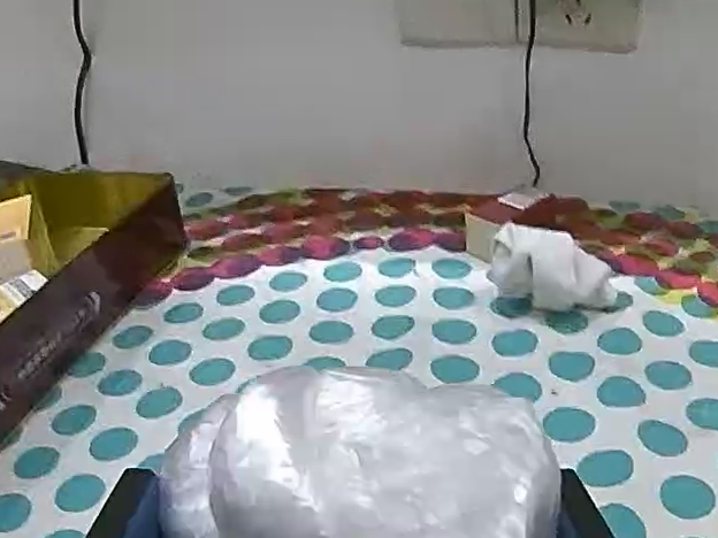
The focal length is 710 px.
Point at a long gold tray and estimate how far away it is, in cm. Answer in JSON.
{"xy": [28, 360], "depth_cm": 34.4}
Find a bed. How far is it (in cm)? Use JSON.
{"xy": [695, 440], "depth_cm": 28.4}
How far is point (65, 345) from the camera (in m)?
0.374
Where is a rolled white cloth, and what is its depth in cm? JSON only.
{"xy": [551, 268], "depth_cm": 35.9}
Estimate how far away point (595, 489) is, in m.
0.271
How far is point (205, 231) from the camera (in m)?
0.520
